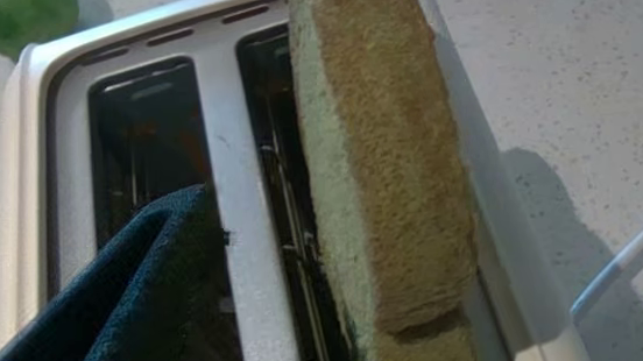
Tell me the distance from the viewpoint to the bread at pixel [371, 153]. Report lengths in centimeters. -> 10.5 cm
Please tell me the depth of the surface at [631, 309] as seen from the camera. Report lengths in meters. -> 0.309 m
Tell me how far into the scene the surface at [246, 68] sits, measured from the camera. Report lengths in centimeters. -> 21.4 cm
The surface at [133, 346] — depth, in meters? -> 0.095 m
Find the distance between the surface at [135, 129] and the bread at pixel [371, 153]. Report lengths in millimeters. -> 121 mm
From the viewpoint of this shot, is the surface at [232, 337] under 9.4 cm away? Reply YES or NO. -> NO
